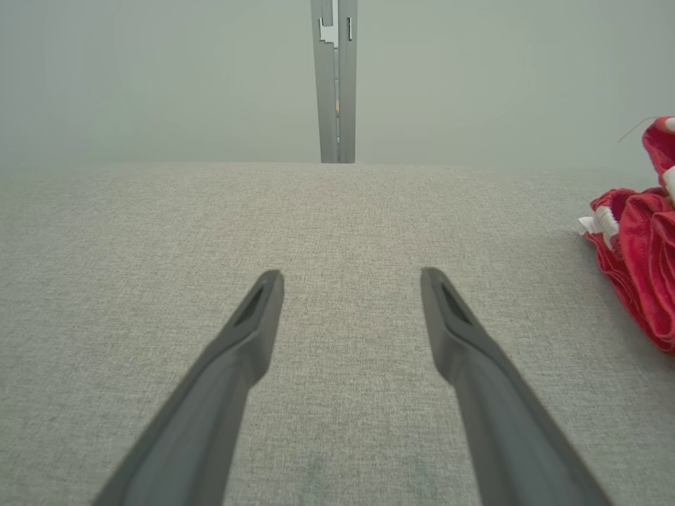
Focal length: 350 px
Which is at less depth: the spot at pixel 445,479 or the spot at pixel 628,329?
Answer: the spot at pixel 445,479
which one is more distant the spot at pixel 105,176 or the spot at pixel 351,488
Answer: the spot at pixel 105,176
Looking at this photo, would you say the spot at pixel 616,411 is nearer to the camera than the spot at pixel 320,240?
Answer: yes
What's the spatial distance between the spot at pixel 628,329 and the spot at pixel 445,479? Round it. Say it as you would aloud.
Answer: sixteen centimetres
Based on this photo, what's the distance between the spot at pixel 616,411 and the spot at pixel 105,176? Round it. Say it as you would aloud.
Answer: fifty-two centimetres
